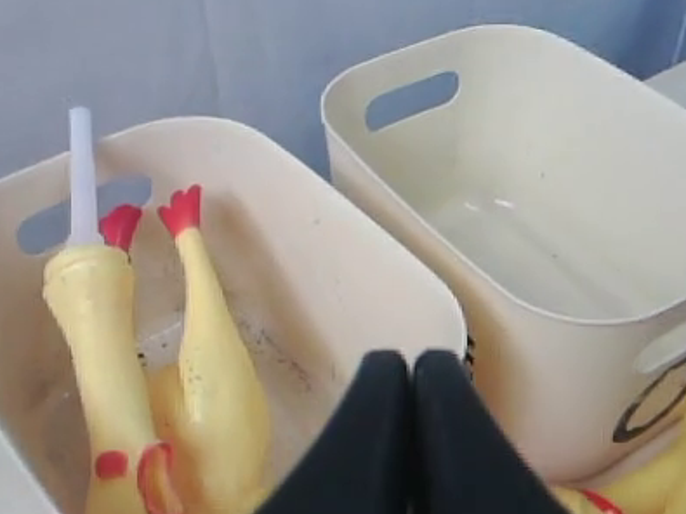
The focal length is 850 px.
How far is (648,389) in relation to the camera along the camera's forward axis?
419mm

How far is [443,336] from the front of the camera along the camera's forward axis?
0.370m

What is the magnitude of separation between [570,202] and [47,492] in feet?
1.242

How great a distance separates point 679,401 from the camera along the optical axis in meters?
0.460

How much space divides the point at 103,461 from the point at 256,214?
0.167m

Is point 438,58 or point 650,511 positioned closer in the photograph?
point 650,511

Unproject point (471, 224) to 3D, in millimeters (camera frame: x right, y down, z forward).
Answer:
(92, -23, 610)

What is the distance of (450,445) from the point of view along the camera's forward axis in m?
0.091

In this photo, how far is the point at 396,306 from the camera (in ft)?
1.334

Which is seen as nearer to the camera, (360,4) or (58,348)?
(58,348)

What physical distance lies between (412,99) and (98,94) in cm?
21.6

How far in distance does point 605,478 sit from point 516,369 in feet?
0.328

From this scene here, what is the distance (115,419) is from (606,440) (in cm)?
23.6

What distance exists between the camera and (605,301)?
55.0 centimetres

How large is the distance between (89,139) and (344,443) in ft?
1.311

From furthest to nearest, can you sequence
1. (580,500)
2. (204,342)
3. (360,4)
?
(360,4)
(204,342)
(580,500)

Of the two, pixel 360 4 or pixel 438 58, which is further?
pixel 360 4

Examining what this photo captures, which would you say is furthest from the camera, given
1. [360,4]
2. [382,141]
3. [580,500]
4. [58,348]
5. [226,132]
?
[360,4]

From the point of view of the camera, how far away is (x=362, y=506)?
0.080 metres

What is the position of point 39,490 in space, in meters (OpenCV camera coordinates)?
(-0.104, 0.079, 0.314)

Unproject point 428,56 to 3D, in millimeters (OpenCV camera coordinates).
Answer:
(55, -129, 540)

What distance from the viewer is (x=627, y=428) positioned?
437 millimetres

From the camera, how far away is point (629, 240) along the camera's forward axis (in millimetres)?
535
